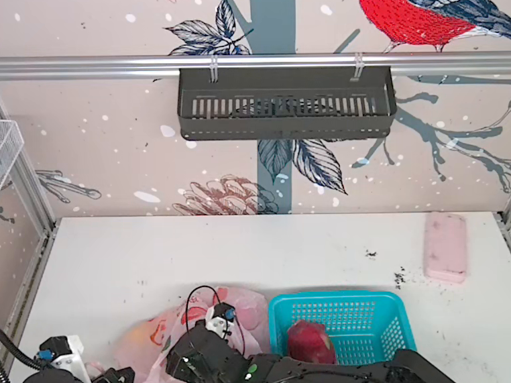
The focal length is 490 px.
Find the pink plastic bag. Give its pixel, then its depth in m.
(141, 349), 0.932 m
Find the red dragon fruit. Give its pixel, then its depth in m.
(308, 341), 0.918 m
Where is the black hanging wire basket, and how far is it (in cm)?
(214, 102), 97.3 cm
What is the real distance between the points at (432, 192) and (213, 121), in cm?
62.7
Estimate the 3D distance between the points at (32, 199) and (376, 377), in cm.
99.4
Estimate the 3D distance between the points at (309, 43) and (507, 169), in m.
0.593
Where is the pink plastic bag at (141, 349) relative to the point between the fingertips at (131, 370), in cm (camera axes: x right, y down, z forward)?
-2.4, -0.1, 17.3
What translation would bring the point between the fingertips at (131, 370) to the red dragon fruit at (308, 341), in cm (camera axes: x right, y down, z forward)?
29.3, -1.8, 15.9
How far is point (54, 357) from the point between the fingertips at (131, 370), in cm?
13.7
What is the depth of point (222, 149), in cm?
115.0
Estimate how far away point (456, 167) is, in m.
1.188
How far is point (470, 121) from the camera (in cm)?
109.4
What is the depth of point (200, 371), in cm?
72.0
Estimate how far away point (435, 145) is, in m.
1.150
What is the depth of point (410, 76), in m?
1.023
